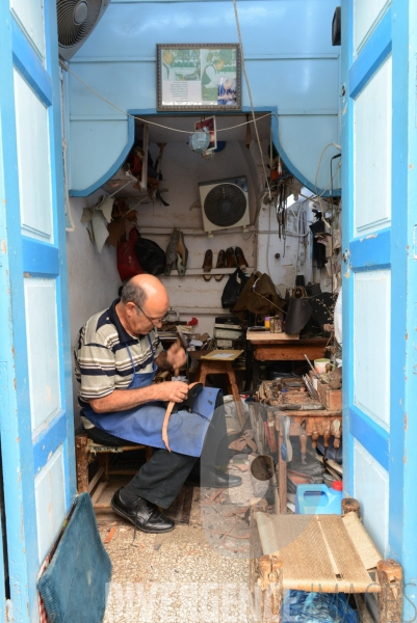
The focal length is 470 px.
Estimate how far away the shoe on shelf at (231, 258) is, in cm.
678.1
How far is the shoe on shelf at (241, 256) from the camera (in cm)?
676.2
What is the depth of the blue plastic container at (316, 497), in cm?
251.6
